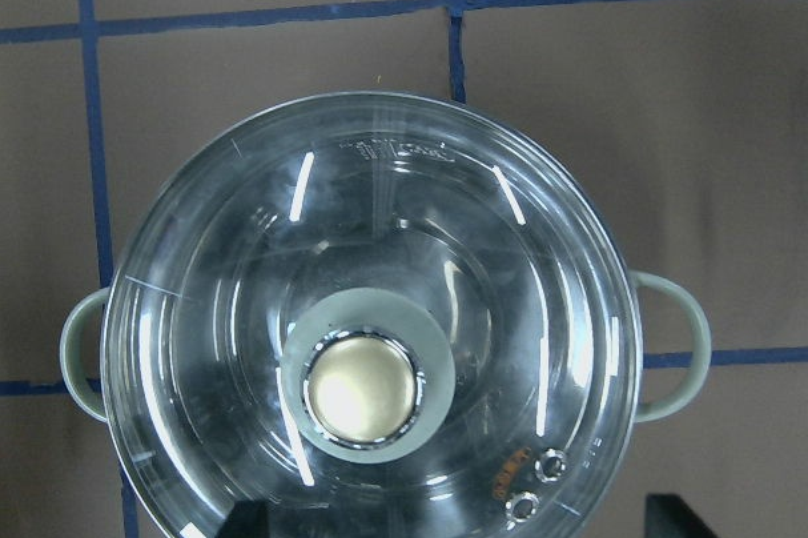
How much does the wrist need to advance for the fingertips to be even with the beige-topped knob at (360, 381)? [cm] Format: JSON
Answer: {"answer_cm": 6.0}
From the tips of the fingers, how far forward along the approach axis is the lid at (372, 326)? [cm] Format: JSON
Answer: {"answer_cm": 7.0}
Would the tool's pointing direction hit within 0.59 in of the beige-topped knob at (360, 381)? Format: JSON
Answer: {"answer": false}
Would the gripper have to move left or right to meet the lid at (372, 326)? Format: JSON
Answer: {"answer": "left"}
